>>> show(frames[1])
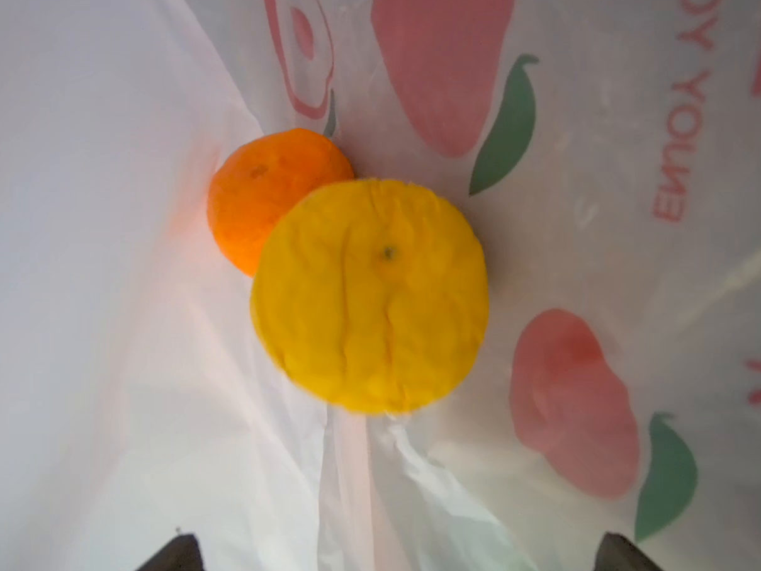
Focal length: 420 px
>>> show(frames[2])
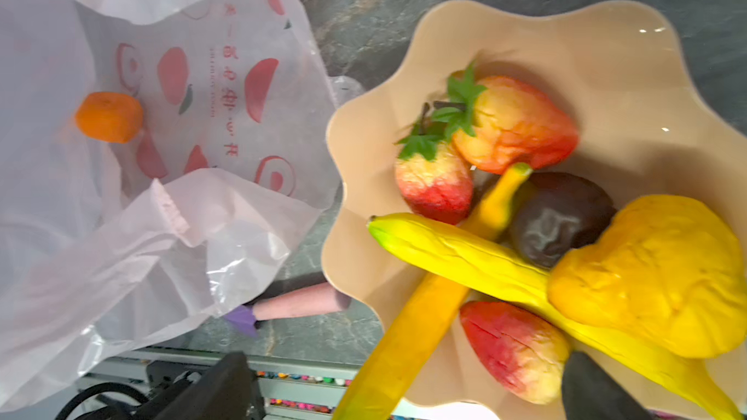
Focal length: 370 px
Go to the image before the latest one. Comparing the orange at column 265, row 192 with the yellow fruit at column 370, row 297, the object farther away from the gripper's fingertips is the orange.
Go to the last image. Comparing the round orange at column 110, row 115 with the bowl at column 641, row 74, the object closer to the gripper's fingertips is the bowl.
